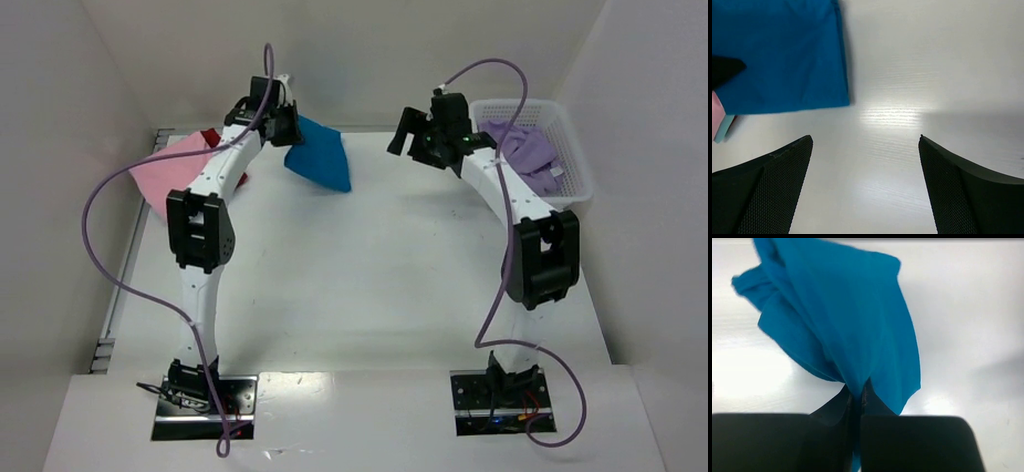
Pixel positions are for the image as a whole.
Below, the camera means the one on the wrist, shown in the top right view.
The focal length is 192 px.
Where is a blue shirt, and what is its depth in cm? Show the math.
Location: (780, 53)
Edge pixels: (729, 57), (844, 52)
Span in pixels = √((844 − 729)² + (57 − 52)²) = 115 px
True span ≈ 17.9 cm
Distance from the camera = focal length × true span / span in pixels = 192 × 17.9 / 115 = 29.9 cm
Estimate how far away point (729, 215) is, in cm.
6.5
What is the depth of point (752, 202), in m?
0.076
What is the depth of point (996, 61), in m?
0.258
